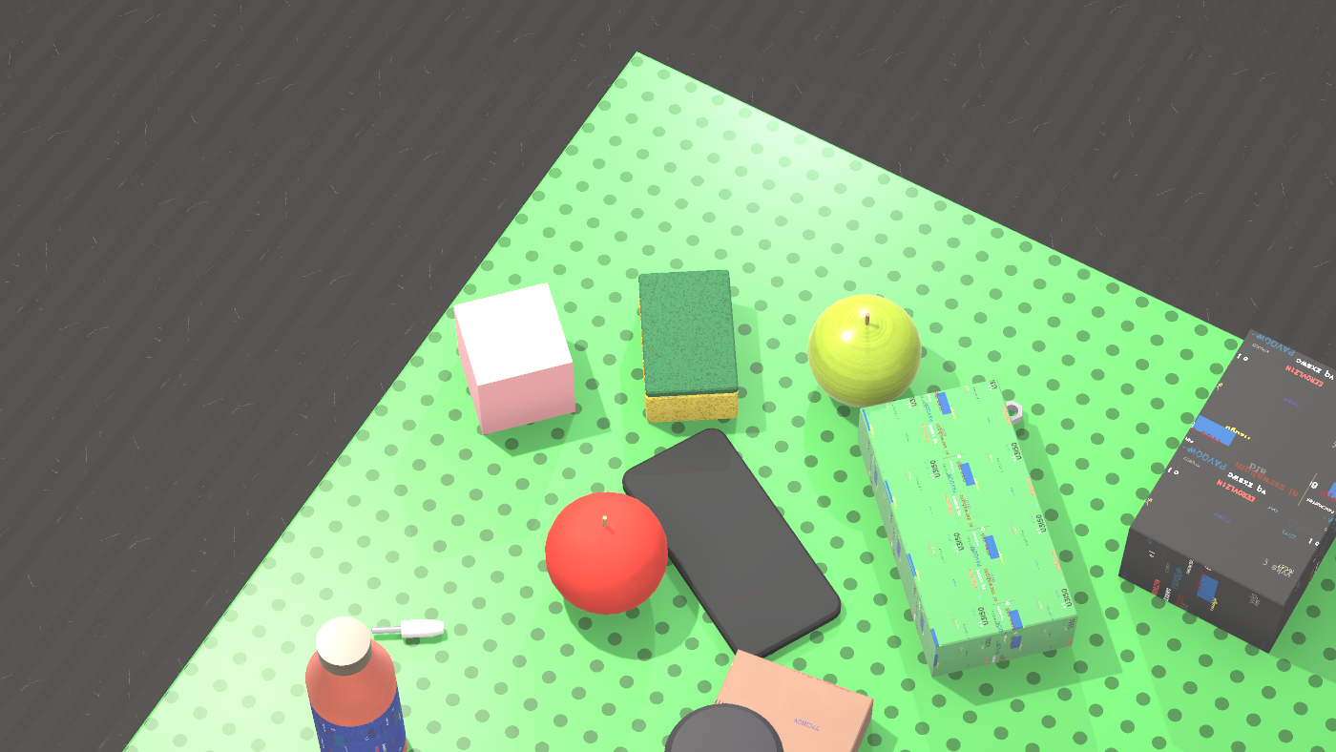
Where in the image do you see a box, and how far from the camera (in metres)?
(966, 528), 2.000 metres

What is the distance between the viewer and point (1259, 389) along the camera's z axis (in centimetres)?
202.2

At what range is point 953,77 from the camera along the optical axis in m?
3.047

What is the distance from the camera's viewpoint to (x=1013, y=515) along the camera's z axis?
200.4 centimetres

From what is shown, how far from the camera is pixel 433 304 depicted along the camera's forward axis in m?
2.925

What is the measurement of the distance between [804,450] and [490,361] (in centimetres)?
20.3

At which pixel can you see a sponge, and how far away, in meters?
[688,345], 2.070 meters

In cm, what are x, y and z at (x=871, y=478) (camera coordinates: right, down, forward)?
(12.4, 6.2, 205.5)

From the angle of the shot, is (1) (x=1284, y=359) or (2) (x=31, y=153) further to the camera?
(2) (x=31, y=153)

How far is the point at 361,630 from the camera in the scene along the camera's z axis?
1.856 meters

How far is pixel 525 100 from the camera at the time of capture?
9.962ft

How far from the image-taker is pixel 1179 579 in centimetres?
199.1

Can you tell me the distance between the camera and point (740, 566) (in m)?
2.025

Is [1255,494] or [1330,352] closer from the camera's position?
[1255,494]

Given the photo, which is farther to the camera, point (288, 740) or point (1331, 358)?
point (1331, 358)

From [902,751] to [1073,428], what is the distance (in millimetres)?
246

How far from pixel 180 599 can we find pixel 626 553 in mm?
898

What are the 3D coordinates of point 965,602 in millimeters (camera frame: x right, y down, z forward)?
(174, 133, 1974)

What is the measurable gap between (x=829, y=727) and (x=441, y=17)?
50.77 inches
